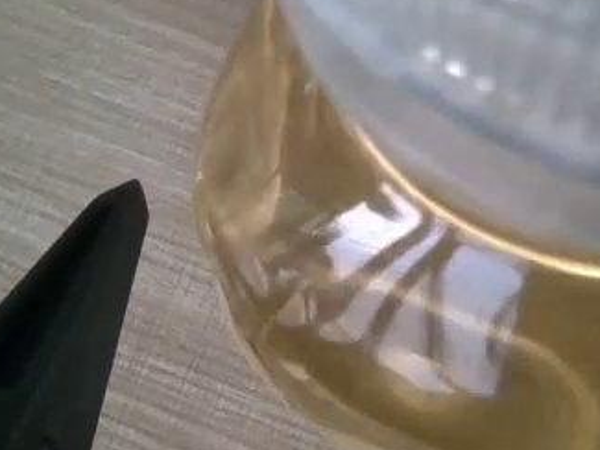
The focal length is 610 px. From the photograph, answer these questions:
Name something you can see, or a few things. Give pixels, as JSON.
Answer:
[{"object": "jar", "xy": [482, 323]}]

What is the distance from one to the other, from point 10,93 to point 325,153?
4.12 inches

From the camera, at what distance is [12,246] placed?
0.605 ft

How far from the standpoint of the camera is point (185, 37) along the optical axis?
199mm

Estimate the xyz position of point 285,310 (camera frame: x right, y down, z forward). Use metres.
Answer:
(-0.004, 0.025, 0.176)

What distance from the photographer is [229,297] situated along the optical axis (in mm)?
181

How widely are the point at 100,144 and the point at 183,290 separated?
0.174 feet

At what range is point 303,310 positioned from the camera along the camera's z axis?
0.17 metres

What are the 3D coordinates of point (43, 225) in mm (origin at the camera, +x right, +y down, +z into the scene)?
(-77, 0, 185)

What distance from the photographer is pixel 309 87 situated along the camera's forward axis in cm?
19.0

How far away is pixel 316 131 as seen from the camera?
7.28 inches

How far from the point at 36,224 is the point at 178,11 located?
0.08 meters

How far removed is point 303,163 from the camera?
18.4 cm

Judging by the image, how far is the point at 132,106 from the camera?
7.64 inches

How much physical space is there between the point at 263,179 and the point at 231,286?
0.03 m
